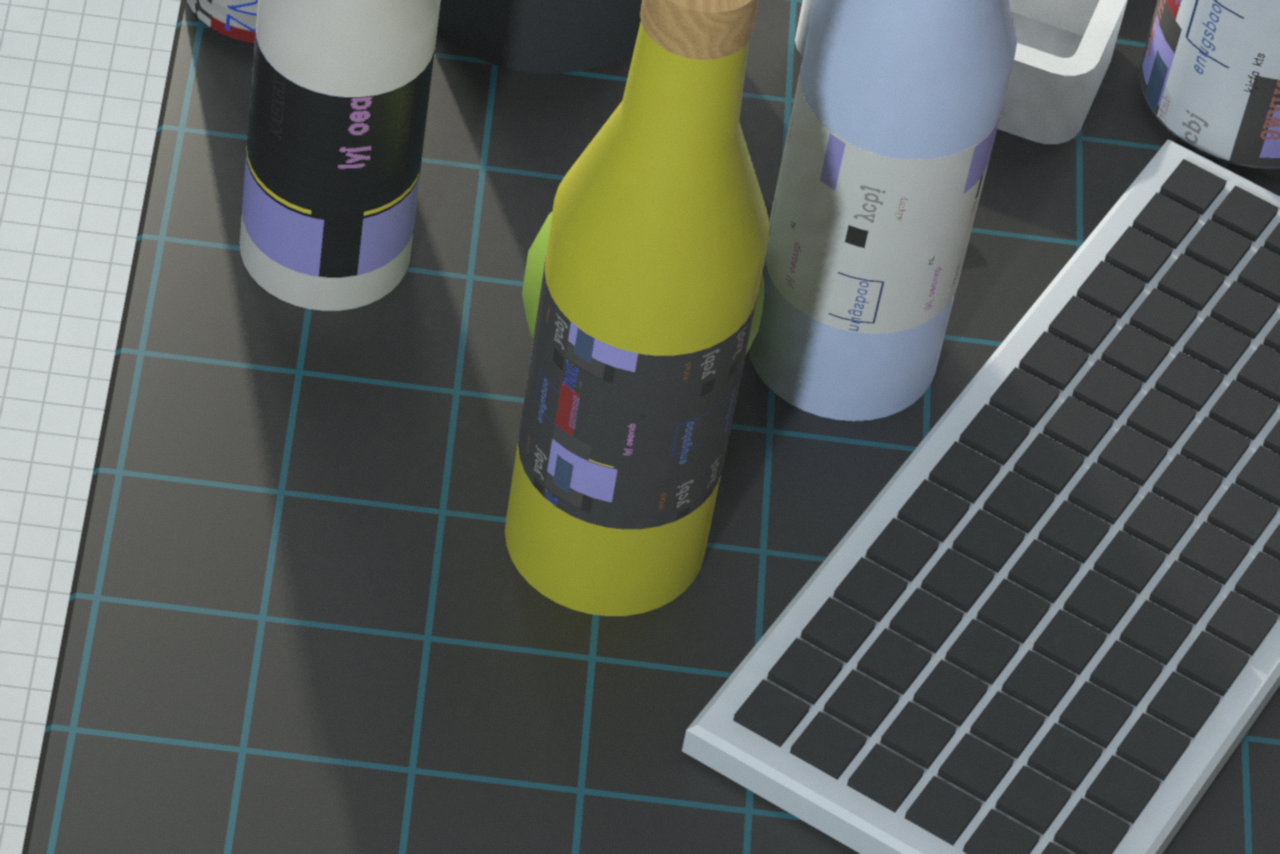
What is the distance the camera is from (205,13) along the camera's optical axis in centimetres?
146.0

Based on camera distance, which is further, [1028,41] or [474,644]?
[1028,41]

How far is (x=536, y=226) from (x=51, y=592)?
1.001 metres

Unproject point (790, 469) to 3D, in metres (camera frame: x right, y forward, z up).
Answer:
(0.046, 1.374, -0.013)

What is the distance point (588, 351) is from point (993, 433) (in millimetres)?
174

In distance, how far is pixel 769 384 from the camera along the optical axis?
1394 mm

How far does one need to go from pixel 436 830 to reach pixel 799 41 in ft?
1.133

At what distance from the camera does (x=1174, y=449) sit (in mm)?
1379

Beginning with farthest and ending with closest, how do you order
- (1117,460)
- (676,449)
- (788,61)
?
1. (788,61)
2. (1117,460)
3. (676,449)

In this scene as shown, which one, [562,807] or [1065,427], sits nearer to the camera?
[562,807]

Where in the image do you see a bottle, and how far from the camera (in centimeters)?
(642,325), 123.3 centimeters

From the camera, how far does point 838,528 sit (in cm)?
136.1

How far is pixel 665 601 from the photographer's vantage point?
4.371 ft

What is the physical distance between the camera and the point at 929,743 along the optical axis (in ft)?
4.230

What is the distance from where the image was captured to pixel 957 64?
1283mm

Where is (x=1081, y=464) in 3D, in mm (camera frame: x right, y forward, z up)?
(134, 1369, -11)

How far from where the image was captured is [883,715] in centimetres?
129.4

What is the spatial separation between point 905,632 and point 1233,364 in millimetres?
158
